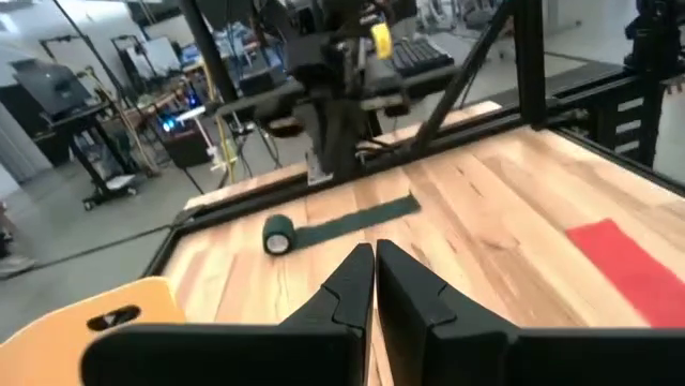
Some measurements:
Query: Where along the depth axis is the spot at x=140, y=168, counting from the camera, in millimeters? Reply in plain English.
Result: The spot at x=140, y=168 lies at roughly 4325 millimeters from the camera.
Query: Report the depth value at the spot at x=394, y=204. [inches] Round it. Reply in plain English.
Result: From the viewpoint of this photo, the spot at x=394, y=204 is 22 inches away.
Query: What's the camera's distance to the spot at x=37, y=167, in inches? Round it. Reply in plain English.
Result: The range from the camera to the spot at x=37, y=167 is 189 inches.
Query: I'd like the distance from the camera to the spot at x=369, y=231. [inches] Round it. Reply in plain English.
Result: The camera is separated from the spot at x=369, y=231 by 21 inches.
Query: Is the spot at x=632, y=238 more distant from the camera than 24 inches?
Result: no
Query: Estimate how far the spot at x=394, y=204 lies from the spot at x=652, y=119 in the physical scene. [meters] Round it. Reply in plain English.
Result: The spot at x=394, y=204 lies at a distance from the spot at x=652, y=119 of about 0.54 meters.
